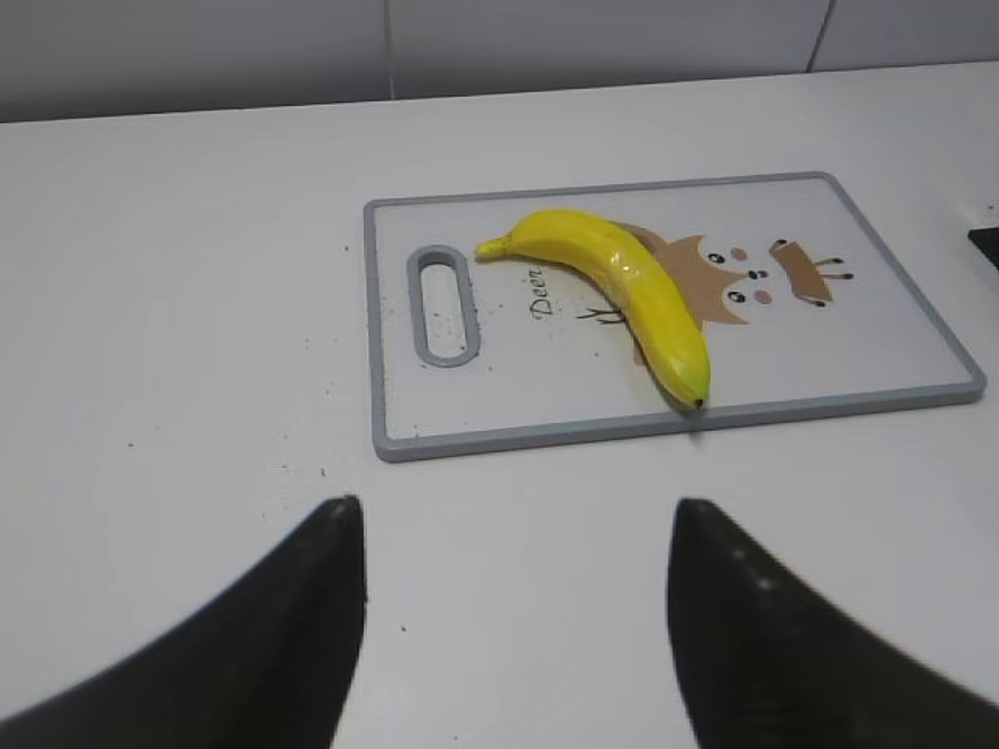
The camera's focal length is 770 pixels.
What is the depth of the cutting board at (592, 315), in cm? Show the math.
Actual span ≈ 35.5 cm
Endpoints: (369, 332), (920, 292)
Span in pixels = √((920 - 369)² + (332 - 292)²) = 552 px
Distance = focal length × actual span / span in pixels = 770 × 35.5 / 552 = 49.5 cm
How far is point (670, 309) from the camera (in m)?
0.437
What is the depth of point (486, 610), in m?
0.352
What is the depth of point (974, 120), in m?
0.659
